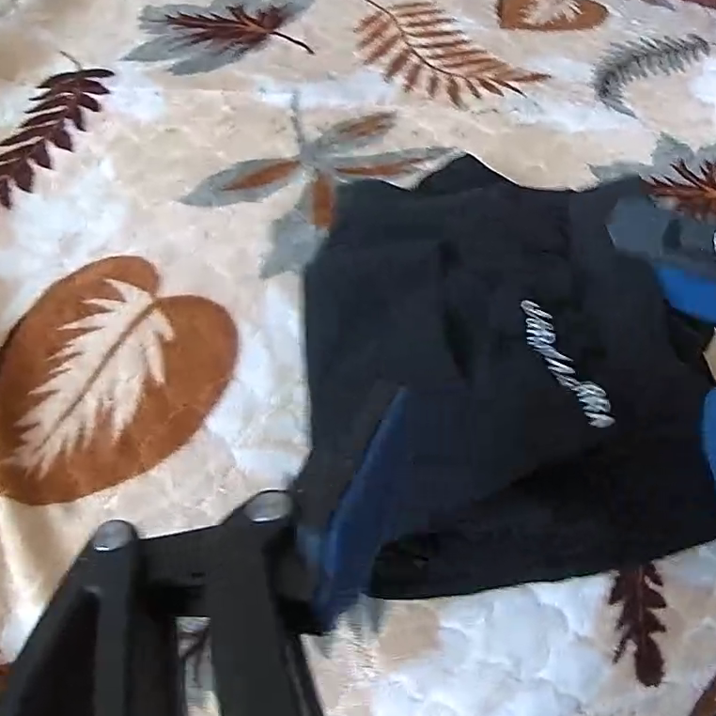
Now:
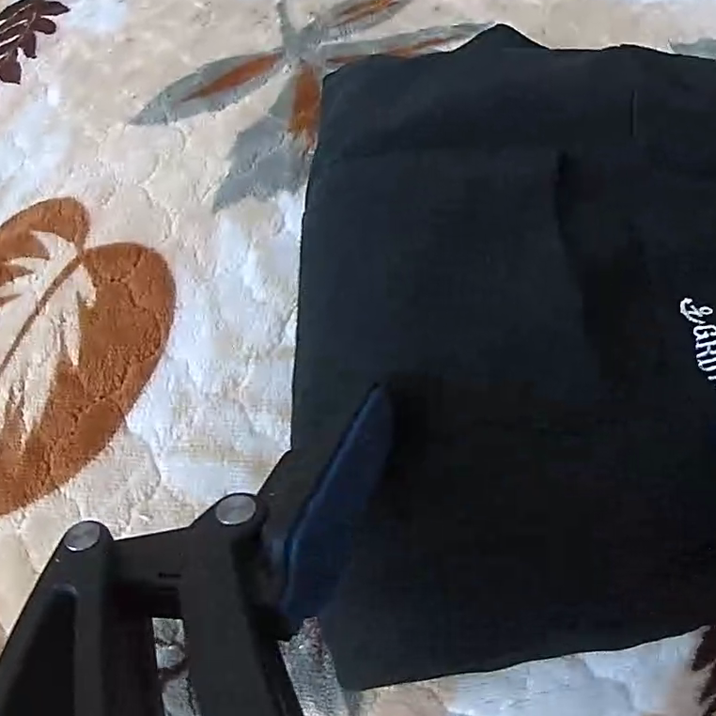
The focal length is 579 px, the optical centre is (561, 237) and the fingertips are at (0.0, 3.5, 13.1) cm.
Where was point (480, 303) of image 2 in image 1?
[467, 346]
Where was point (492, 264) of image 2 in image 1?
[473, 323]
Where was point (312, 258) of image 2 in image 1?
[336, 319]
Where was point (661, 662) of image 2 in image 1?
[586, 595]
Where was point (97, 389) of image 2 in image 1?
[179, 400]
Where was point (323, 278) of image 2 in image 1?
[344, 333]
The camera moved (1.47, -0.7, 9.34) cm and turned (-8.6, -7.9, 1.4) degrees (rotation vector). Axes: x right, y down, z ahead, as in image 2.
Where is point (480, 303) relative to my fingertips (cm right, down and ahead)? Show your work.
Match in image 1: (467, 346)
Lens distortion: small
Without the rotation = (467, 346) rotated by (8.6, 7.9, -1.4) degrees = (550, 258)
Parallax in x = 550 − 480 = 70 px
Pixels from centre = 550 − 561 = -11 px
Depth = (focal length × move right − pixels from centre × move ahead) / parallax = (579 × 1.47 − (-11) × 9.34) / 70 = (851.13 − (-102.74)) / 70 = 953.87 / 70 = 13.6 cm
Right of the camera = (x − centre x) × depth / focal length = (480 − 561) × 13.6 / 579 = -1.9 cm
Down from the camera = (y − centre y) × depth / focal length = (303 − 237) × 13.6 / 579 = 1.6 cm
Offset = (right, down, depth) − fingertips = (-1.9, 1.6, 13.6) − (0.0, 3.5, 13.1) = (-1.9, -1.9, 0.5) cm
If I closed now, would that point be between the fingertips? maybe
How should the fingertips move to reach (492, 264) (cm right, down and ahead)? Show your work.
Match in image 1: (473, 323)
Lens distortion: small
Without the rotation = (473, 323) rotated by (8.6, 7.9, -1.4) degrees = (555, 236)
Parallax in x = 555 − 492 = 63 px
Pixels from centre = 555 − 561 = -6 px
Depth = (focal length × move right − pixels from centre × move ahead) / parallax = (579 × 1.47 − (-6) × 9.34) / 63 = (851.13 − (-56.04)) / 63 = 907.17 / 63 = 14.4 cm
Right of the camera = (x − centre x) × depth / focal length = (492 − 561) × 14.4 / 579 = -1.7 cm
Down from the camera = (y − centre y) × depth / focal length = (264 − 237) × 14.4 / 579 = 0.7 cm
Offset = (right, down, depth) − fingertips = (-1.7, 0.7, 14.4) − (0.0, 3.5, 13.1) = (-1.7, -2.8, 1.3) cm
If I closed now, would that point be between the fingertips? no
